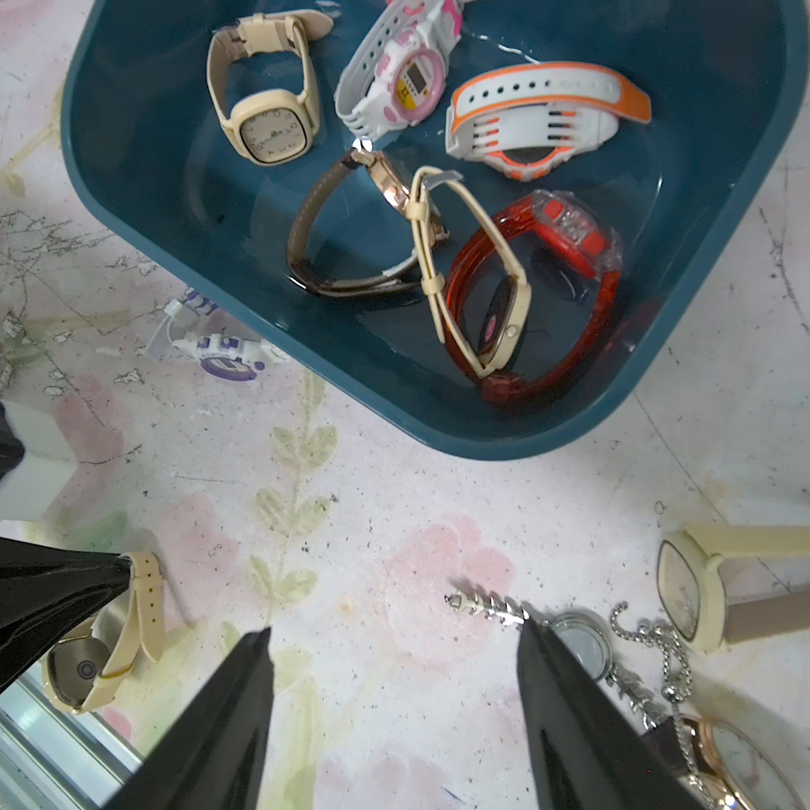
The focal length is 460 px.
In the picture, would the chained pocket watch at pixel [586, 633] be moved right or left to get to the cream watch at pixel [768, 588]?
right
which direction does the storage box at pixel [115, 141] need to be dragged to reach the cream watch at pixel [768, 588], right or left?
right
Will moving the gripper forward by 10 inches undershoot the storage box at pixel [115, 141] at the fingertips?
No
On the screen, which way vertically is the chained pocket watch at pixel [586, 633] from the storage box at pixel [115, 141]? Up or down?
down
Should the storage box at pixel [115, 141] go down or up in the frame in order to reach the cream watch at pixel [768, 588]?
down
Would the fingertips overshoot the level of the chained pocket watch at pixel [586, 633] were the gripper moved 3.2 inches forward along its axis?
Yes
